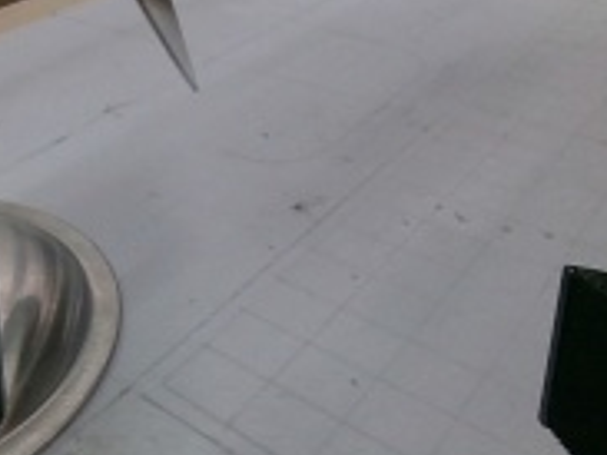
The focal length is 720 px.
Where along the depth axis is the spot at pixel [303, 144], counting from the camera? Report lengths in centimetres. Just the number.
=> 31.8
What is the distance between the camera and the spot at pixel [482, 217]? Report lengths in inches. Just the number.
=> 11.0
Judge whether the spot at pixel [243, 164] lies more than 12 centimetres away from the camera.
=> yes
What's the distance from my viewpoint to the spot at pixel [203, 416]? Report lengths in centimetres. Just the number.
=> 19.4
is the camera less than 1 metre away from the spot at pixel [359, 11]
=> yes
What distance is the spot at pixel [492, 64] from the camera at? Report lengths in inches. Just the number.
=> 15.5
